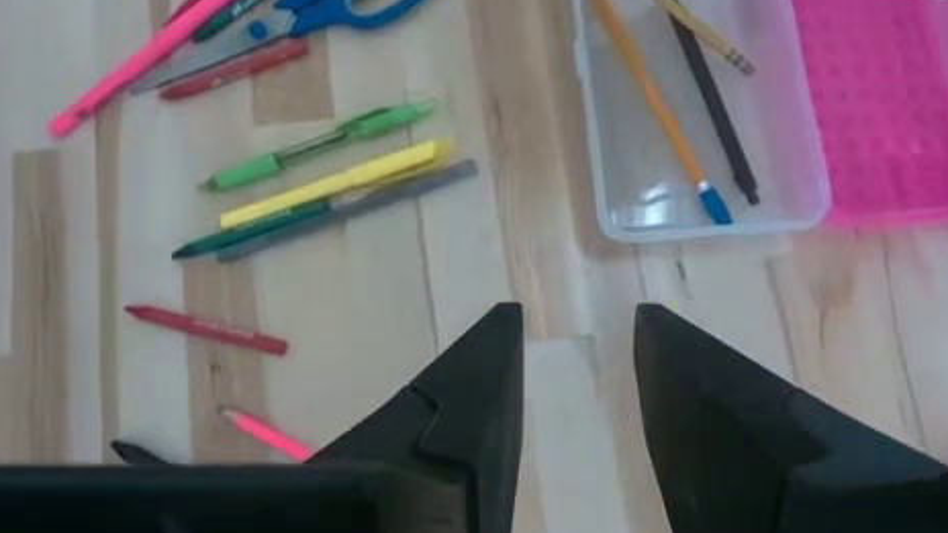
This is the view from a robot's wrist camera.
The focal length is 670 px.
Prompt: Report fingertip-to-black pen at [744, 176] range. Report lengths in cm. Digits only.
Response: 32.0

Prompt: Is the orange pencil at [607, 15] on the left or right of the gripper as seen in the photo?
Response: right

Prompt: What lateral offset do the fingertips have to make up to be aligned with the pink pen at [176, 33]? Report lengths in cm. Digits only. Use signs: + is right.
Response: -20.9

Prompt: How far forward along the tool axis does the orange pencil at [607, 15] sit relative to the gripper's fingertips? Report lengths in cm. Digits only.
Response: 34.0

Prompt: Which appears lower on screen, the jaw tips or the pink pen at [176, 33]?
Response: the jaw tips

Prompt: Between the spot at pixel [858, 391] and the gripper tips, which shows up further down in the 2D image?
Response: the spot at pixel [858, 391]

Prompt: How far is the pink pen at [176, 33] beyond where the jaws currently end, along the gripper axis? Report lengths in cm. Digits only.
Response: 30.0

